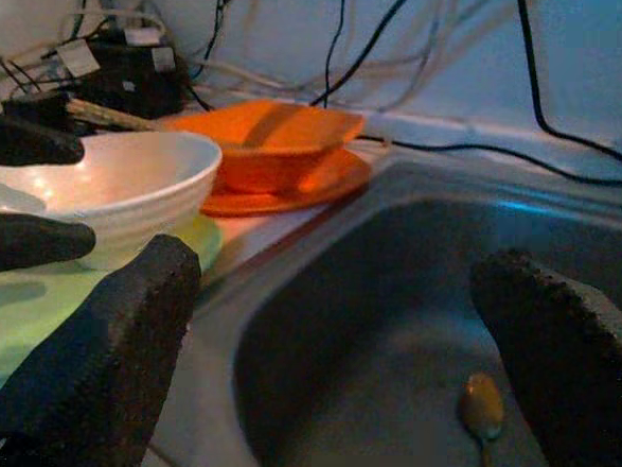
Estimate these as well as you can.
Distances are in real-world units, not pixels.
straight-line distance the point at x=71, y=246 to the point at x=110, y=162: 165 mm
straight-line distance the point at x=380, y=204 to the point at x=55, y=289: 278 mm
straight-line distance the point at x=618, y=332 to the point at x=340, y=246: 299 mm
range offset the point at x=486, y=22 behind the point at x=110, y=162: 84 mm
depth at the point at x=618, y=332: 66 mm
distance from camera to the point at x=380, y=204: 411 mm
